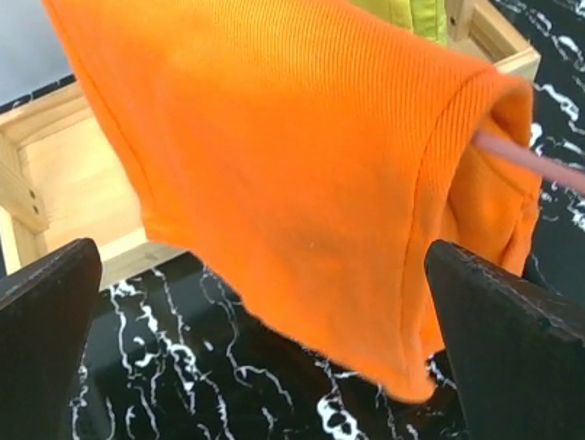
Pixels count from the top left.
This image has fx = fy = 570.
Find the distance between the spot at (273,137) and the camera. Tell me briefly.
The spot at (273,137) sits about 189 mm away.

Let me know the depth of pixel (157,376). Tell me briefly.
It's 526 mm away.

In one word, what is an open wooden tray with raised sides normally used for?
Holding

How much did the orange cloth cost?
The photo can't tell.

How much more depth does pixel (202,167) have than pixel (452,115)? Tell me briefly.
Just about 99 mm.

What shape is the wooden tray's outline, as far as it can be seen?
It looks rectangular.

